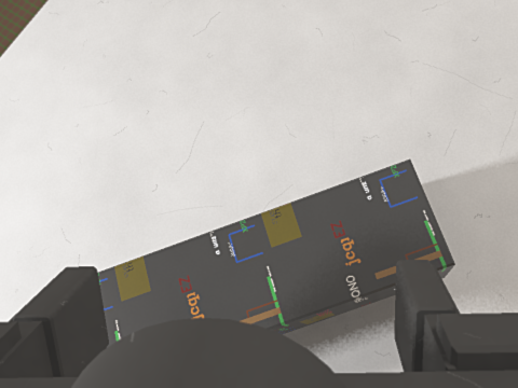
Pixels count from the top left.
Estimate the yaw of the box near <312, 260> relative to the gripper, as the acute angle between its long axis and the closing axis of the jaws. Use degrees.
Approximately 17 deg

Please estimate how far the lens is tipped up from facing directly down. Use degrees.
Approximately 22 deg

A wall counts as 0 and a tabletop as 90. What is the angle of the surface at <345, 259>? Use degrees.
Approximately 90 deg

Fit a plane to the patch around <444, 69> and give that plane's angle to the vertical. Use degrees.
Approximately 90 deg

